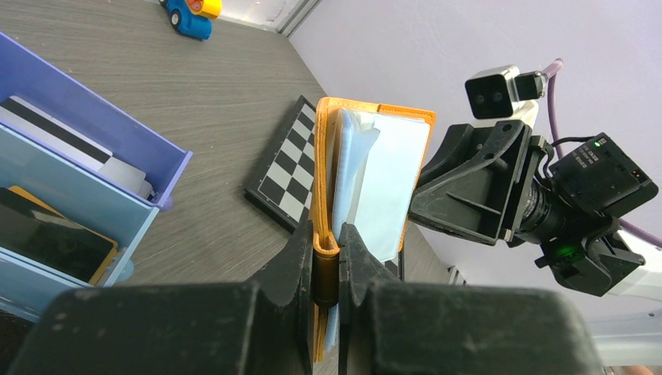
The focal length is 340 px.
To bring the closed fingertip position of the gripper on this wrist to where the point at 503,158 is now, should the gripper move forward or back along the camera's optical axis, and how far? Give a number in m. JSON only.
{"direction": "forward", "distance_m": 0.117}

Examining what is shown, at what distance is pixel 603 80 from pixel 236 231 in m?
0.680

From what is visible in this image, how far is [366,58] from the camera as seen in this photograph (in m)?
0.777

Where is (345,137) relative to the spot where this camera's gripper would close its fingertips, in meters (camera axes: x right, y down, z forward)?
(0.009, -0.038, -0.018)

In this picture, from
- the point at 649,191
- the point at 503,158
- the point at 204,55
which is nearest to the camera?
the point at 503,158

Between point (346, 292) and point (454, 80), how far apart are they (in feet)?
2.378

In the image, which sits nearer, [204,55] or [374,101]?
[204,55]

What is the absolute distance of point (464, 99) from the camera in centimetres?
70.6

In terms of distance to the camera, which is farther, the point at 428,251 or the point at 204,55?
the point at 428,251

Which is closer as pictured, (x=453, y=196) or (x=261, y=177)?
(x=453, y=196)

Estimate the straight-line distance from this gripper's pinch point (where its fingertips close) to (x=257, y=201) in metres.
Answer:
0.303

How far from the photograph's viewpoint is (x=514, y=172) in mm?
258

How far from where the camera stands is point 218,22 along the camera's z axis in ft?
2.101

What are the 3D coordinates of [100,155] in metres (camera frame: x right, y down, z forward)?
(-0.215, -0.030, 0.310)

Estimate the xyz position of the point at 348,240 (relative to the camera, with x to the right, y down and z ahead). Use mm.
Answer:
(6, 18, 118)

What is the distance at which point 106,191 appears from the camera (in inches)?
9.93

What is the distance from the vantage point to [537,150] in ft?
0.873

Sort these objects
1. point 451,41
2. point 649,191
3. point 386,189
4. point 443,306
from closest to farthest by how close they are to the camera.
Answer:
point 443,306
point 386,189
point 649,191
point 451,41

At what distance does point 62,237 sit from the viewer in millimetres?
255

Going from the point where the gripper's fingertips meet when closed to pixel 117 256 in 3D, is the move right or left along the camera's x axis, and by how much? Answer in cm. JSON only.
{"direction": "left", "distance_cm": 16.3}

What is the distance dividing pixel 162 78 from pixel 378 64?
480mm

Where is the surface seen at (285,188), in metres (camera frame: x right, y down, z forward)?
(-0.065, 0.001, 0.482)

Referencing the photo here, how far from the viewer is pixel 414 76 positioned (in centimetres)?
74.0

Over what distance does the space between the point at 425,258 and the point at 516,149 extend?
518 mm

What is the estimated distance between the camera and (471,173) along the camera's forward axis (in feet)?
0.834

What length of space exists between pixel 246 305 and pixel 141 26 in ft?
1.873

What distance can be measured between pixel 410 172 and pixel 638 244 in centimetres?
35.1
